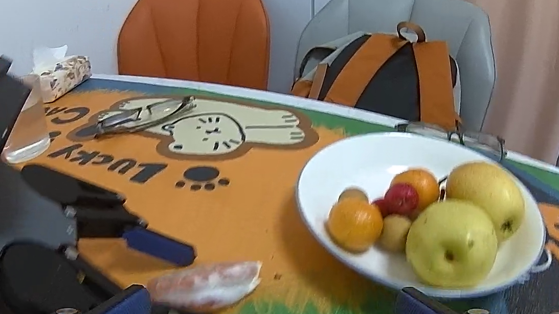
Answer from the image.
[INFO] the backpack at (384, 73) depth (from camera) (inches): 27.4
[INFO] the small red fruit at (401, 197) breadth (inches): 1.0
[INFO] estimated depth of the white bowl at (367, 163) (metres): 0.345
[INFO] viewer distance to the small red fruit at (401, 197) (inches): 10.5
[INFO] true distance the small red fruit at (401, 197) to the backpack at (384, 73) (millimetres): 511
